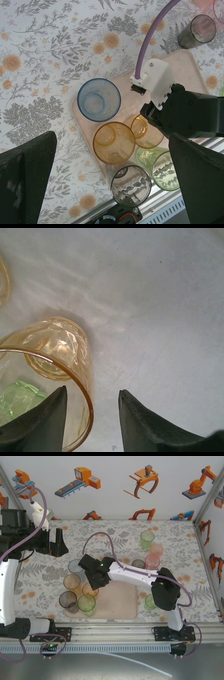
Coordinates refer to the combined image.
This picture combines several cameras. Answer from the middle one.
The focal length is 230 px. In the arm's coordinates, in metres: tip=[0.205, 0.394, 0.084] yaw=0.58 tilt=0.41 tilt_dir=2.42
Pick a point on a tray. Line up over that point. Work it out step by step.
Tray: at (180, 314)
Going straight down, the gripper lands at: (101, 351)
Error right in the picture ~ 0.065 m
Error up in the picture ~ 0.037 m
Picture right, in the arm's axes = (cos(yaw), sin(yaw)) = (cos(0.58), sin(0.58)) = (0.836, 0.548)
Picture up, in the arm's axes = (-sin(yaw), cos(yaw)) = (-0.548, 0.836)
Move = error right * picture right + error up * picture up = 0.065 * (0.836, 0.548) + 0.037 * (-0.548, 0.836) = (0.034, 0.067) m
New position = tip + move = (0.205, 0.394) + (0.034, 0.067) = (0.239, 0.461) m
Distance to move = sqrt(0.034**2 + 0.067**2) = 0.075 m
Lined up to begin with (within 0.02 m)? 0.075 >= 0.02, so no
